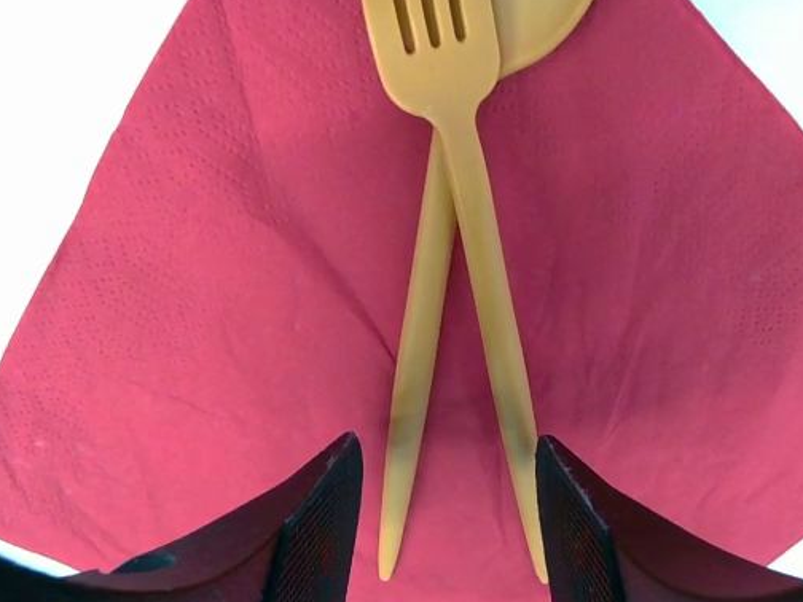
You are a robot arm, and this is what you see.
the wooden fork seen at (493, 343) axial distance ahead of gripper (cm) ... 1.2
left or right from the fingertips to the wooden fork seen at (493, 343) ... right
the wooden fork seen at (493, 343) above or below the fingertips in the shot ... above
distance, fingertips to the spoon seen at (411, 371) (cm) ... 2.0
